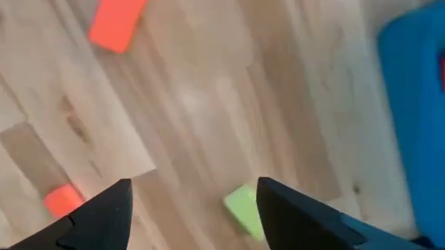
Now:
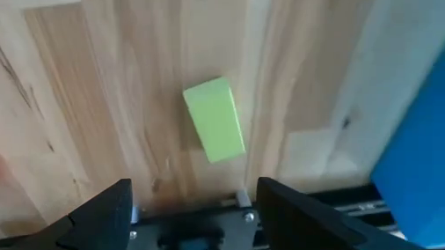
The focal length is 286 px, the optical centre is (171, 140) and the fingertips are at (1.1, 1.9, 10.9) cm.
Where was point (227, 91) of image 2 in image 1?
[248, 192]
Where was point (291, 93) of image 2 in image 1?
[297, 180]
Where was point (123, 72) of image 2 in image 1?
[185, 196]
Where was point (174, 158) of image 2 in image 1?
[234, 242]
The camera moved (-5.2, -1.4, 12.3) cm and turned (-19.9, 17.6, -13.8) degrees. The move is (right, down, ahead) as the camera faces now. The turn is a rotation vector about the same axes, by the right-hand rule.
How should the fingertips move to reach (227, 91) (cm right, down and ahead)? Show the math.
Same point in image 1: (248, 192)
Lens distortion: small
With the camera's turn undone = (248, 192) rotated by (19.9, -17.6, 13.8) degrees = (156, 98)
Disparity in x = 156 - 227 = -71 px
Pixels from centre = 156 - 171 = -15 px
Depth = (focal length * move right - pixels from centre * move ahead) / disparity = (286 * (-5.2) - (-15) * 12.3) / (-71) = (-1487.2 - (-184.5)) / (-71) = -1302.7 / (-71) = 18.3 cm
Right of the camera = (x - centre x) * depth / focal length = (227 - 171) * 18.3 / 286 = 3.6 cm
Down from the camera = (y - centre y) * depth / focal length = (91 - 140) * 18.3 / 286 = -3.1 cm
From the fingertips = (right, down, depth) - fingertips = (3.6, -3.1, 18.3) - (1.1, 1.9, 10.9) = (2.5, -5.0, 7.4) cm
Between the fingers? no
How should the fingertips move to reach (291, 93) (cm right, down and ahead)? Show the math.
Same point in image 1: (297, 180)
Lens distortion: small
With the camera's turn undone = (297, 180) rotated by (19.9, -17.6, 13.8) degrees = (202, 97)
Disparity in x = 202 - 291 = -89 px
Pixels from centre = 202 - 171 = 31 px
Depth = (focal length * move right - pixels from centre * move ahead) / disparity = (286 * (-5.2) - 31 * 12.3) / (-89) = (-1487.2 - 381.3) / (-89) = -1868.5 / (-89) = 21.0 cm
Right of the camera = (x - centre x) * depth / focal length = (291 - 171) * 21.0 / 286 = 8.8 cm
Down from the camera = (y - centre y) * depth / focal length = (93 - 140) * 21.0 / 286 = -3.5 cm
From the fingertips = (right, down, depth) - fingertips = (8.8, -3.5, 21.0) - (1.1, 1.9, 10.9) = (7.7, -5.4, 10.1) cm
Between the fingers? no
